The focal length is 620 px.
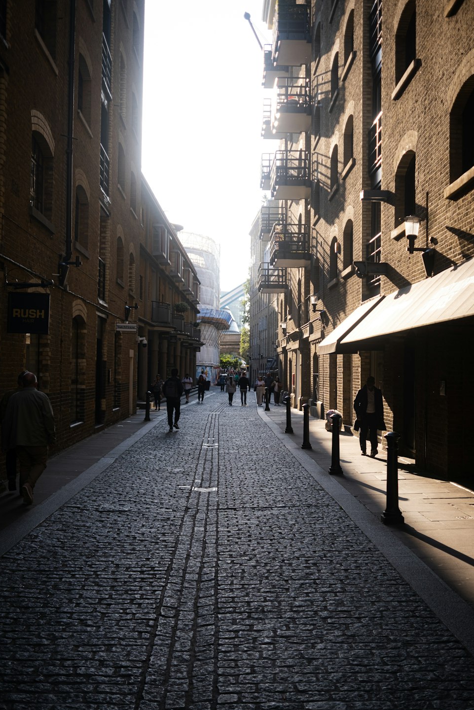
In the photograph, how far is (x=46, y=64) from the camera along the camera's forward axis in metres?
10.7

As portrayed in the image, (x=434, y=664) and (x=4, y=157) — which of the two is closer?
(x=434, y=664)

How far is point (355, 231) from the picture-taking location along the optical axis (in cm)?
1607

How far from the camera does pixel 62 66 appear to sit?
1199cm

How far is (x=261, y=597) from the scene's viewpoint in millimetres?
4540

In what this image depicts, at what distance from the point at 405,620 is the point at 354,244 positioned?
1318 cm

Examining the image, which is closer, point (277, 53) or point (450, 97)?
point (450, 97)

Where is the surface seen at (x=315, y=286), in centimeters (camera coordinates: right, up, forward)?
(298, 259, 2342)

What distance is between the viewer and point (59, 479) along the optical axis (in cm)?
923

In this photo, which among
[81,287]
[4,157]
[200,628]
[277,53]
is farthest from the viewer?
[277,53]

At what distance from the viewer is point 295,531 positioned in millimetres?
6401

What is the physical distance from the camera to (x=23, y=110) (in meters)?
9.51

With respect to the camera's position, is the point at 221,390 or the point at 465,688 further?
the point at 221,390

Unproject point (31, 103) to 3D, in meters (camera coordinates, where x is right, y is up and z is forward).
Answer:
(-3.29, 4.04, 9.94)

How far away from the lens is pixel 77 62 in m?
13.3

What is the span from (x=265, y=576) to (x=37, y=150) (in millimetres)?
9076

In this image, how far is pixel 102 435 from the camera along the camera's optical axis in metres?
15.5

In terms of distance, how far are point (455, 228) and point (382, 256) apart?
4.18m

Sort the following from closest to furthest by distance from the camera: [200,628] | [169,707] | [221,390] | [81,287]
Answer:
[169,707]
[200,628]
[81,287]
[221,390]

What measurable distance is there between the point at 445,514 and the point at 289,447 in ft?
21.2

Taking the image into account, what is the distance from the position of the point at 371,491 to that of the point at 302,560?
3.34 meters

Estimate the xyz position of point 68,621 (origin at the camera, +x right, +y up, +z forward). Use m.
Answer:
(-1.11, -1.76, 4.06)

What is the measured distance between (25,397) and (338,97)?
15.1 m
